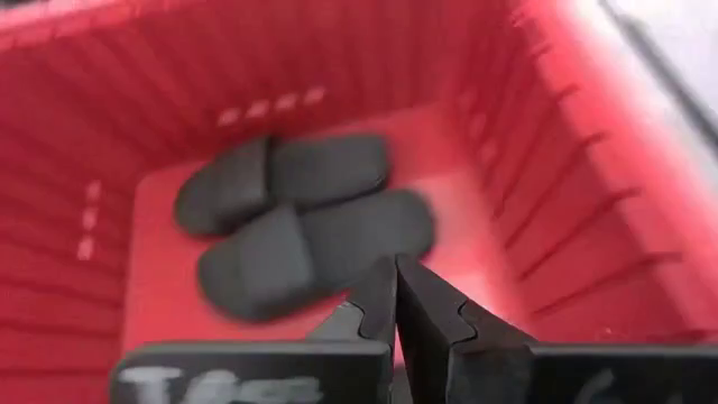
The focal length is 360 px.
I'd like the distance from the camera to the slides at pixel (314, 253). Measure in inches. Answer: The camera is 13 inches from the slides at pixel (314, 253).
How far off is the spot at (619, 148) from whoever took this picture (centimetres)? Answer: The camera is 19 centimetres from the spot at (619, 148).
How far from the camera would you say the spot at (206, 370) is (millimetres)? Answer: Looks like 35 millimetres.
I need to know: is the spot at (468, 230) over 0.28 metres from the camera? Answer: yes
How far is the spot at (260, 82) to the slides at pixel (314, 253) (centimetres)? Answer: About 17 centimetres.
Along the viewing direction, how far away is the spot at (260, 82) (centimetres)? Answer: Somewhere near 36 centimetres.
